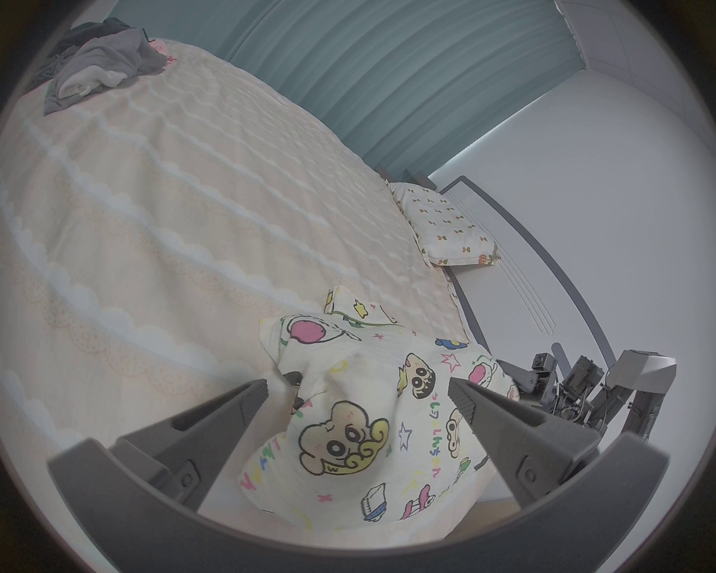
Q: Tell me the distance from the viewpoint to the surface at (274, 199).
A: The surface at (274, 199) sits about 23.4 cm away.
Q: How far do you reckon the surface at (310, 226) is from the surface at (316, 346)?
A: It comes to 19.2 cm.
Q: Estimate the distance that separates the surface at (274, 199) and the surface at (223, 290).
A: The distance is about 15.9 cm.
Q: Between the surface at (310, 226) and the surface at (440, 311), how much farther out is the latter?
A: About 22.9 cm.
